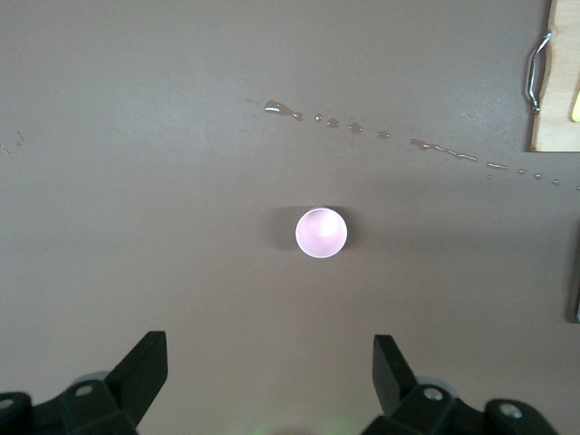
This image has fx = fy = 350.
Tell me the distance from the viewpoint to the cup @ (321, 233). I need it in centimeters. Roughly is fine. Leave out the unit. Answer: 60
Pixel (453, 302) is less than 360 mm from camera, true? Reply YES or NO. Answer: NO
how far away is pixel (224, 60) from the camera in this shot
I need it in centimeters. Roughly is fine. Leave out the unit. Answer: 56
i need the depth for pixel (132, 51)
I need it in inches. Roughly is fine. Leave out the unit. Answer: 22
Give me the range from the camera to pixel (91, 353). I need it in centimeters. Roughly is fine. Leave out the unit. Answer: 68
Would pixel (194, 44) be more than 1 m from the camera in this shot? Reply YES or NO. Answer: NO
